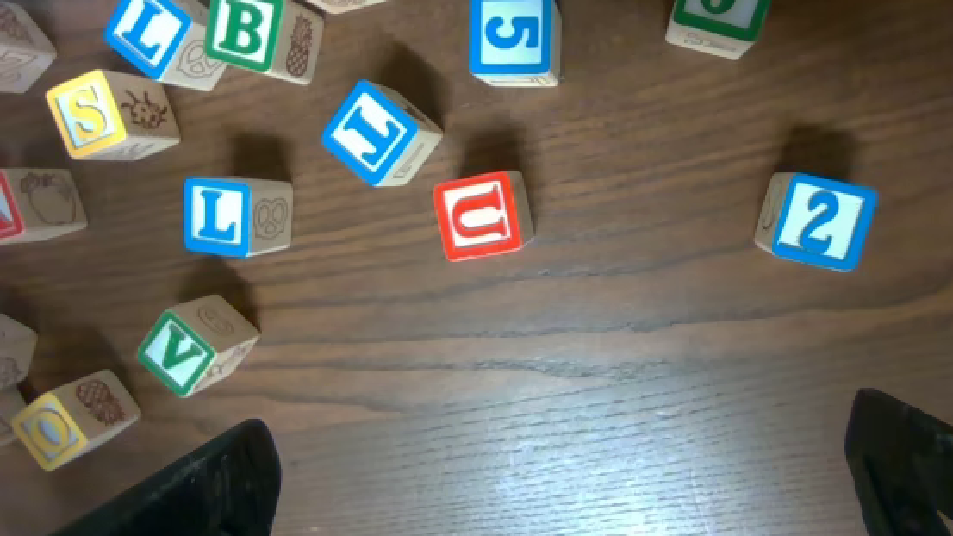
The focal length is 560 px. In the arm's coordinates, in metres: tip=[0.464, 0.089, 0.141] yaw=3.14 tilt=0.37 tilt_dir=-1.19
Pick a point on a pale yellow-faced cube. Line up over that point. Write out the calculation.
Pale yellow-faced cube: at (109, 107)
Where the gripper would land: (596, 306)
Offset right in the picture ≈ -0.199 m
Offset up in the picture ≈ 0.082 m
Picture right, in the arm's axes = (cos(yaw), sin(yaw)) = (cos(3.14), sin(3.14)) = (-1.000, 0.002)
Picture up, in the arm's axes = (-sin(yaw), cos(yaw)) = (-0.002, -1.000)
Move = offset right * picture right + offset up * picture up = -0.199 * (-1.000, 0.002) + 0.082 * (-0.002, -1.000) = (0.199, -0.082) m
Target = tip + move = (0.464, 0.089) + (0.199, -0.082) = (0.663, 0.007) m
Distance to move = sqrt(0.199^2 + (-0.082)^2) = 0.215 m
Lined up to begin with (within 0.02 m)? 0.215 >= 0.02, so no
